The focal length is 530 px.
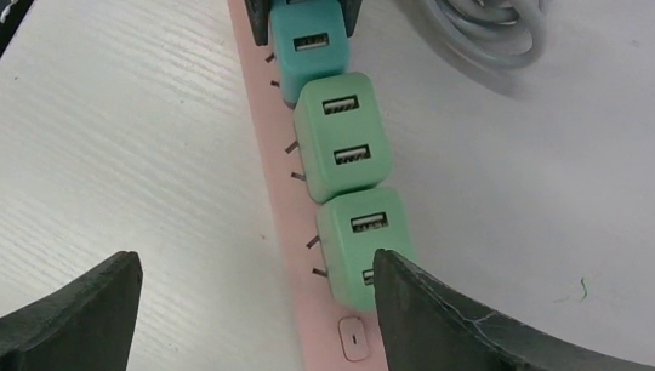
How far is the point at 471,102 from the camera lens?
0.27 meters

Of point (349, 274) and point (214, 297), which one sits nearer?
point (349, 274)

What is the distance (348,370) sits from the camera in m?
0.23

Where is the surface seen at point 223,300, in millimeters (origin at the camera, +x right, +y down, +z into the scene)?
(-49, 54, 243)

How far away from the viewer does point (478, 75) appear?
0.888 ft

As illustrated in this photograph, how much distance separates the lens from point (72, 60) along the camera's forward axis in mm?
252

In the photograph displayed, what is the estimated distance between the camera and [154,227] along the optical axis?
24.4 centimetres

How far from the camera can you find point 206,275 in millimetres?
243

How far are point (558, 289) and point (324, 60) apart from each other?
0.527 feet

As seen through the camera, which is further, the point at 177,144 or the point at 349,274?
the point at 177,144

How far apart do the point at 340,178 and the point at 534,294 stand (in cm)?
13.2

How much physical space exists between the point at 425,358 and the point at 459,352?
0.059 ft

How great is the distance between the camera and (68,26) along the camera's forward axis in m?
0.26

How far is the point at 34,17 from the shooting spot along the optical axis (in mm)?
254

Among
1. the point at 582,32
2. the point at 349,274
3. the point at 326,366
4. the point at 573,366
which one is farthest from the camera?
the point at 582,32

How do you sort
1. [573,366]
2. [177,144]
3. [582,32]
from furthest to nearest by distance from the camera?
[582,32] > [177,144] > [573,366]

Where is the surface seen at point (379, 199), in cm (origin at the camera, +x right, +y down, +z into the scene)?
(1.7, 0.5, 18.1)

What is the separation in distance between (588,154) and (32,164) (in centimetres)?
27.2

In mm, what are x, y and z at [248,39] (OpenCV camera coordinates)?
(-37, -67, 240)

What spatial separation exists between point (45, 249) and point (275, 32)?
154 mm

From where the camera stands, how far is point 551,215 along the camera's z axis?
0.26 metres

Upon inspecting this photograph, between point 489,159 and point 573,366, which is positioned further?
point 489,159

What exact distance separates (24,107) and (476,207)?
228 mm
